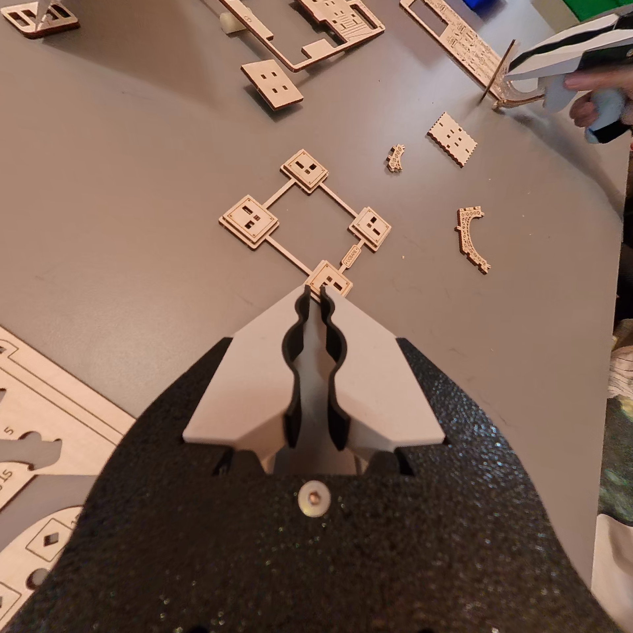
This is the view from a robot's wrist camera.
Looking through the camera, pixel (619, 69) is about 26 cm away.
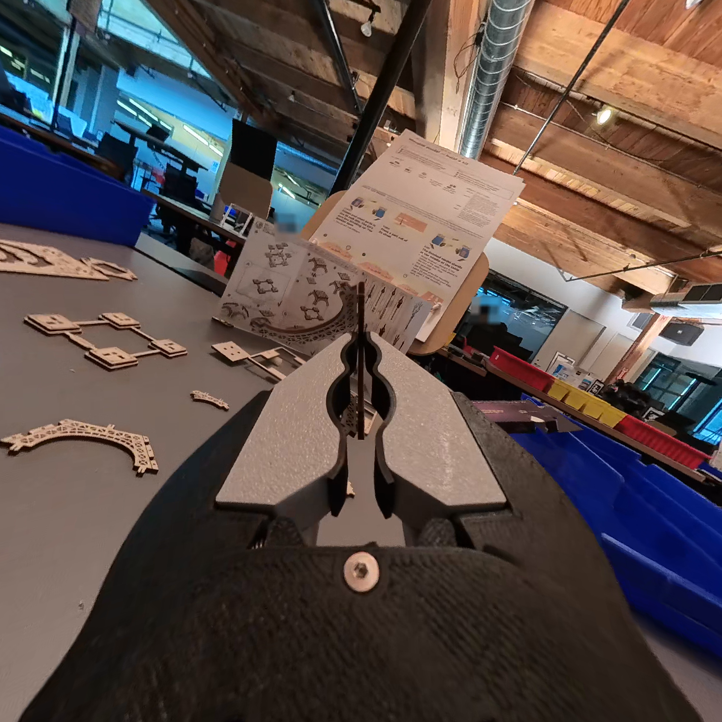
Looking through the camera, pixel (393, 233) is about 56 cm away.
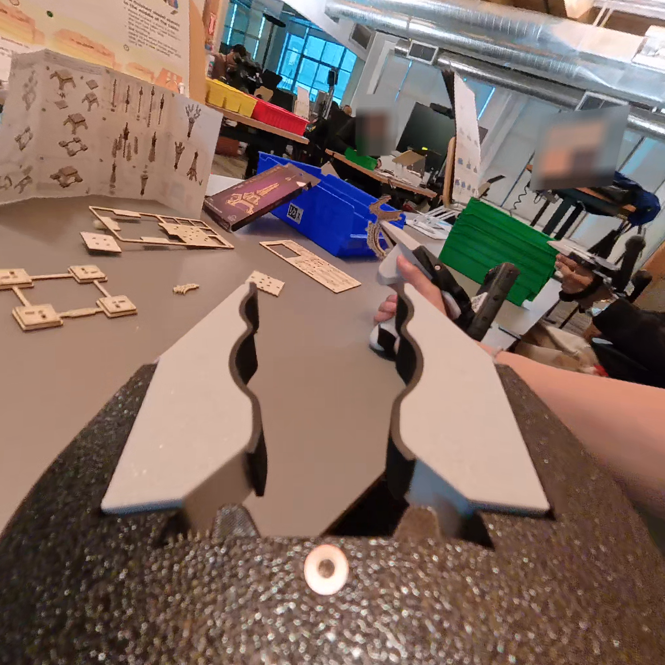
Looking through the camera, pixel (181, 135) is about 52 cm away.
